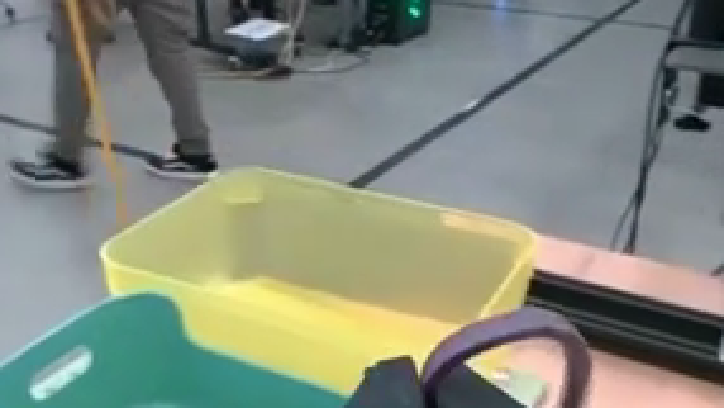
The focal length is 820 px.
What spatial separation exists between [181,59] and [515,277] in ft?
8.69

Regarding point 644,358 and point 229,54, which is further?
point 229,54

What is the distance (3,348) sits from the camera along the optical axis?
210.0 cm

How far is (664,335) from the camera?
25.96 inches

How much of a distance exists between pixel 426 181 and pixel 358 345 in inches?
109.82

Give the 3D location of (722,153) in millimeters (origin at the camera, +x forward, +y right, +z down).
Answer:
(3334, 1452, -201)

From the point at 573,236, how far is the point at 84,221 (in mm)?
1640

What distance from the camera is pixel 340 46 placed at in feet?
15.54

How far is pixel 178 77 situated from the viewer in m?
2.90

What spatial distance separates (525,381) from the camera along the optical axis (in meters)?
0.41

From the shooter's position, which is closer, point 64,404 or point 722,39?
point 64,404

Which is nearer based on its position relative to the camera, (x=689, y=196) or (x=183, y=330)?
(x=183, y=330)

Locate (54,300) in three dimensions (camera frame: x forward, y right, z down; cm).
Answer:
(231.5, -88.1, 27.6)

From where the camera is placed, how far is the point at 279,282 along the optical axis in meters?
0.48

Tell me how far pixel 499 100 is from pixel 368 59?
91.6 cm

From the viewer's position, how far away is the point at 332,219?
18.07 inches

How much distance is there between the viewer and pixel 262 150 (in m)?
3.36
